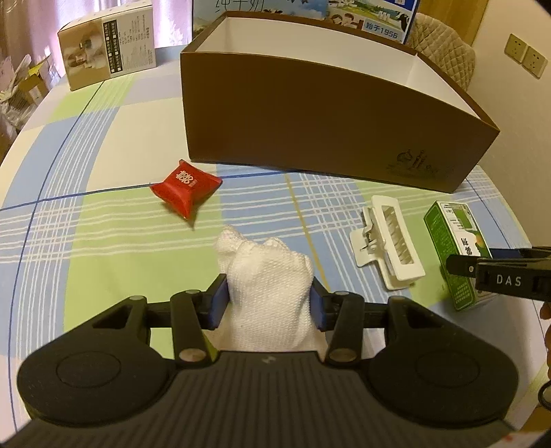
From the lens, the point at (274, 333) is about 116 mm away.
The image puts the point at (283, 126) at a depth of 217 mm.
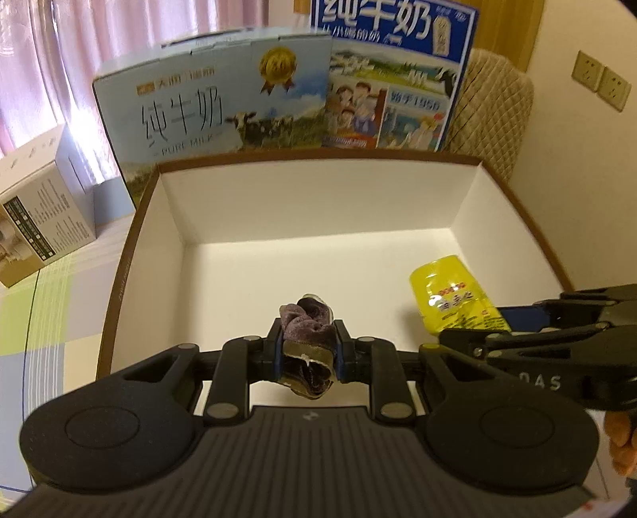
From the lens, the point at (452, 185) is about 300 mm away.
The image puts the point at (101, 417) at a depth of 47 mm.
